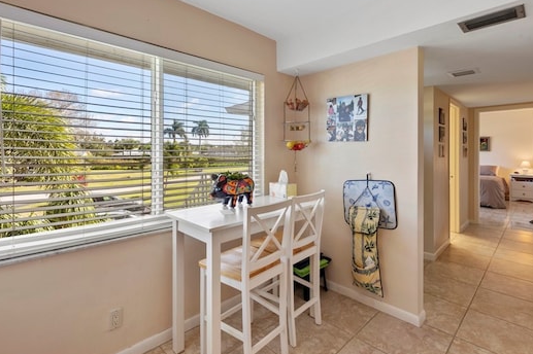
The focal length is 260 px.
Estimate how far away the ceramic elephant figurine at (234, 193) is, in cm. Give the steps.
Edges: (210, 191), (253, 191)
Real size ≈ 31.5 cm
Size in the image = 253 − 210 = 43 px
Distance from the camera = focal length × real size ÷ size in the image = 260 × 31.5 ÷ 43 = 190.5 cm
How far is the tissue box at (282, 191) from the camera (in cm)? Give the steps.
Edges: (268, 189), (297, 191)
Real size ≈ 26.6 cm
Size in the image = √((297 − 268)² + (191 − 189)²) = 29 px
Distance from the camera = focal length × real size ÷ size in the image = 260 × 26.6 ÷ 29 = 238.5 cm
